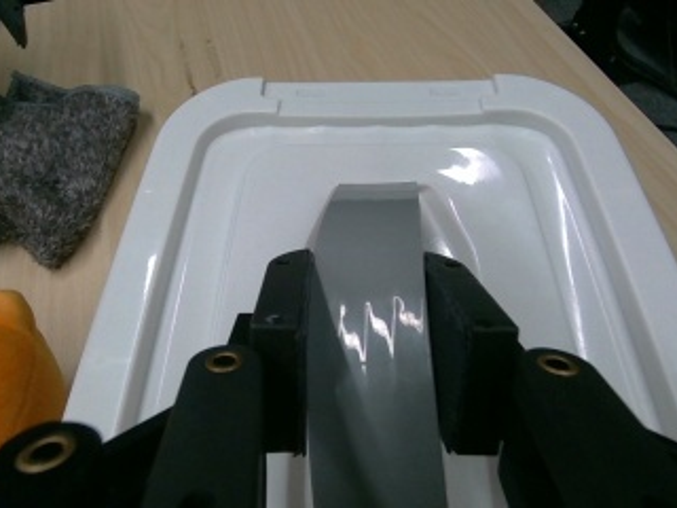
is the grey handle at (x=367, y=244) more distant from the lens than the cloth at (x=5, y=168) no
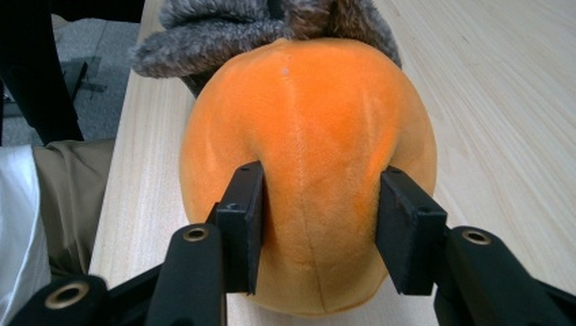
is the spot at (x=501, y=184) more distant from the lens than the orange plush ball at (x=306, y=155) yes
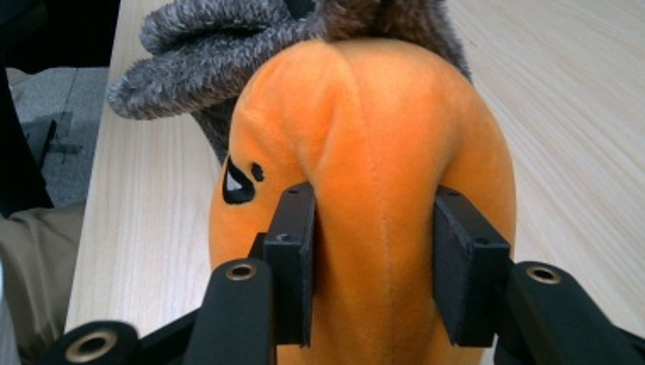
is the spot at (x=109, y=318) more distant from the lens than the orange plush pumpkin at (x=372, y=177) yes
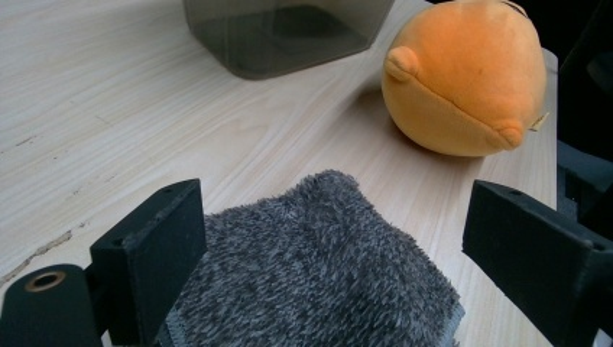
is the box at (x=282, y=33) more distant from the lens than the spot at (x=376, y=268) yes
